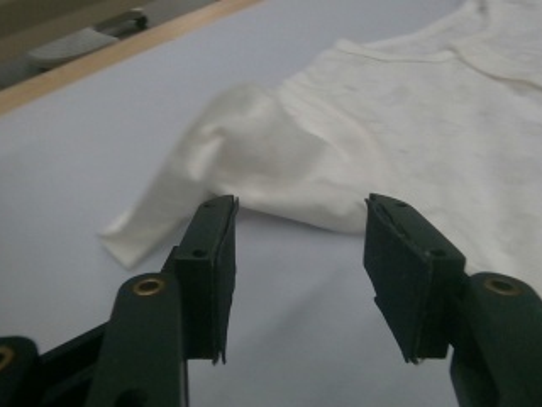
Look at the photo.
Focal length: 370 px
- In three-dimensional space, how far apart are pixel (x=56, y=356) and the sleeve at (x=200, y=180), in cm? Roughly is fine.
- Close to 10 cm.
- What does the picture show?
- An open black gripper is over a pale surface where a white long-sleeved garment lies spread out.
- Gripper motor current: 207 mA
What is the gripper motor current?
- 207 mA
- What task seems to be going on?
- Handling a garment, possibly folding it.
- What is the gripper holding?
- Nothing; it looks open and empty.
